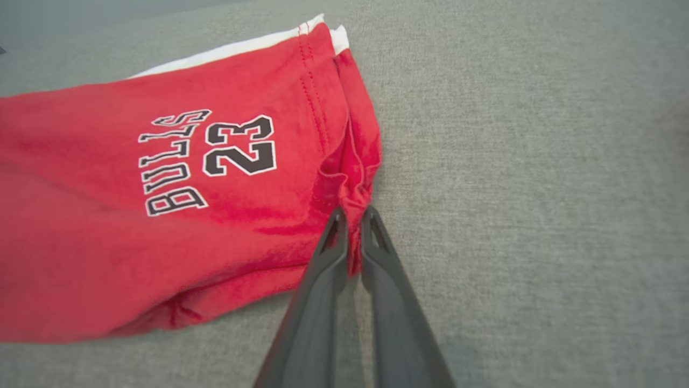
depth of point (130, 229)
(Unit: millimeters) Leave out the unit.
112
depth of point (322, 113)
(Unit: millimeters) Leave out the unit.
130
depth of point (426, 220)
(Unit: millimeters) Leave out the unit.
106
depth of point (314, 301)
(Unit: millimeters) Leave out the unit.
63
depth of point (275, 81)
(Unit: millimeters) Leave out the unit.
149
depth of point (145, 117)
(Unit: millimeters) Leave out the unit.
147
